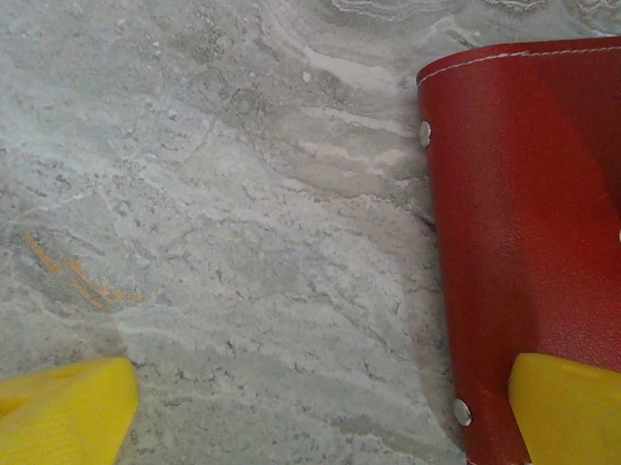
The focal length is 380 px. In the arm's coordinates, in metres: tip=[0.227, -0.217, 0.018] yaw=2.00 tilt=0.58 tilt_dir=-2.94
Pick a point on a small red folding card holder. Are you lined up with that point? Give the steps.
Small red folding card holder: at (522, 116)
Going straight down, the gripper lands at: (317, 370)
Gap right in the picture ≈ 0.050 m
Gap up in the picture ≈ 0.064 m
Picture right, in the arm's axes = (cos(yaw), sin(yaw)) = (cos(2.00), sin(2.00)) = (-0.416, 0.909)
Picture up, in the arm's axes = (-sin(yaw), cos(yaw)) = (-0.909, -0.416)
Move = gap right * picture right + gap up * picture up = 0.050 * (-0.416, 0.909) + 0.064 * (-0.909, -0.416) = (-0.079, 0.019) m
Goal = tip + move = (0.227, -0.217) + (-0.079, 0.019) = (0.148, -0.198) m
Distance to move = sqrt((-0.079)^2 + 0.019^2) = 0.081 m
Lined up (within 0.02 m)? 0.081 >= 0.02, so no
